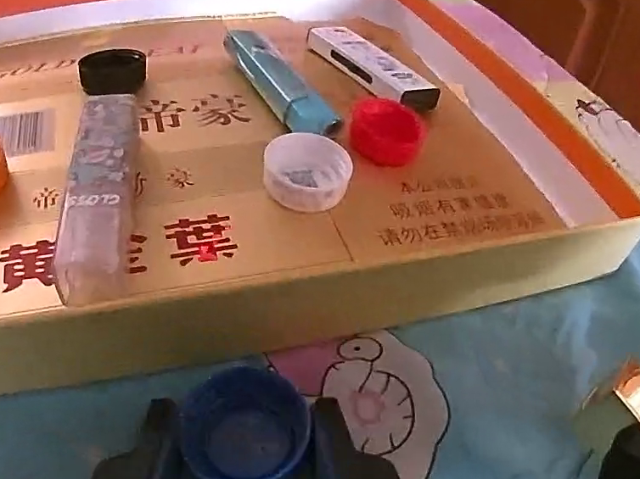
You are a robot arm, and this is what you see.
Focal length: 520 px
A person stands across from the camera looking straight at it. To that person, is the red cap near x=386, y=130 on the left or right side of the blue bottle cap near x=244, y=434?
=> left
To give the red cap near x=386, y=130 more sideways clearance from the black cap near x=113, y=71, which way should the red cap near x=386, y=130 be slid in the image, left or right?
=> right
If the black cap near x=113, y=71 were perfectly sharp in this shot, would any blur on the blue bottle cap near x=244, y=434 come from it being in front of the focus or behind the focus?
=> in front of the focus
For a person facing the camera, which one is on their left, the black cap near x=113, y=71 or the teal lighter?
=> the teal lighter
